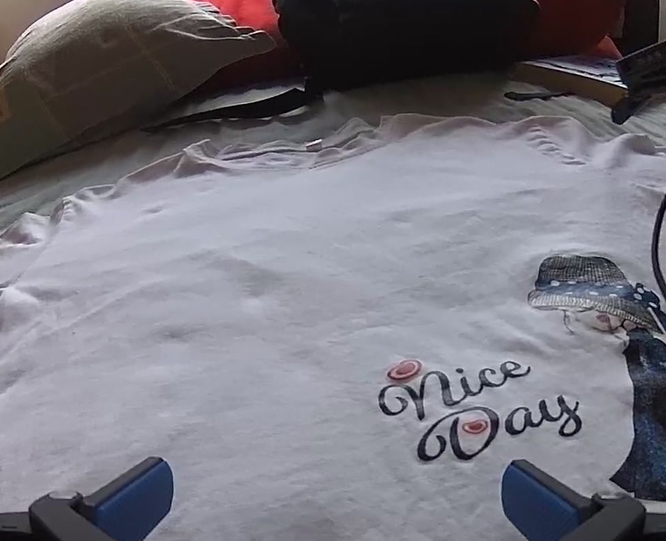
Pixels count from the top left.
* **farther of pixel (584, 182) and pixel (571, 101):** Pixel (571, 101)
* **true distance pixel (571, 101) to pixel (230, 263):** 0.511 m
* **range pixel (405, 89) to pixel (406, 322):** 0.466 m
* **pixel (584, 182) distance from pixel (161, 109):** 0.532 m
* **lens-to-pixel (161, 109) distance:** 0.638 m
